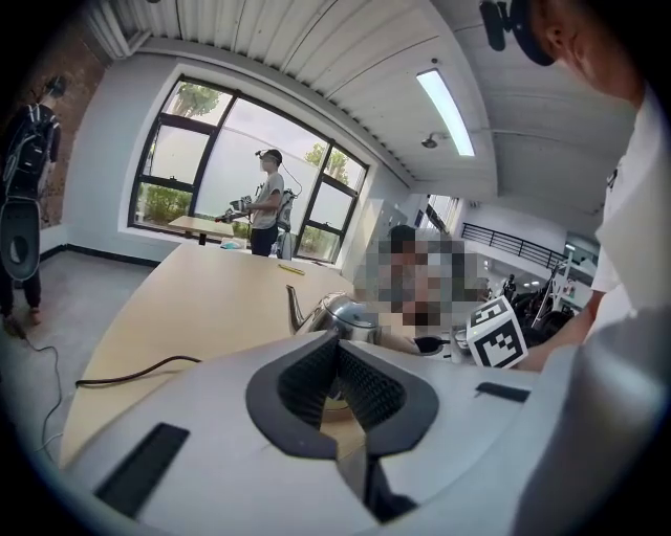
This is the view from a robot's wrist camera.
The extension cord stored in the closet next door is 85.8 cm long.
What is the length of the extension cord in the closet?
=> 85.8 cm
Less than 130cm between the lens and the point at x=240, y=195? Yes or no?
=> no
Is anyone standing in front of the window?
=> Yes, a person wearing a cap is standing in front of the window.
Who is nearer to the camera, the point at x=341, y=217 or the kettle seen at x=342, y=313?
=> the kettle seen at x=342, y=313
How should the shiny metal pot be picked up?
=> Grip it firmly and keep it upright.
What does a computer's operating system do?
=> It manages the computer's hardware and lets other programs run.
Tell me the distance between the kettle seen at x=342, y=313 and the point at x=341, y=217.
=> around 293cm
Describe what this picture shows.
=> A fisheye view from above a dark-jawed gripper shows a pale table with a metal kettle on it, in a bright room with a large window and several people around.
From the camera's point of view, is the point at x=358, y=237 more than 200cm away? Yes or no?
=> yes
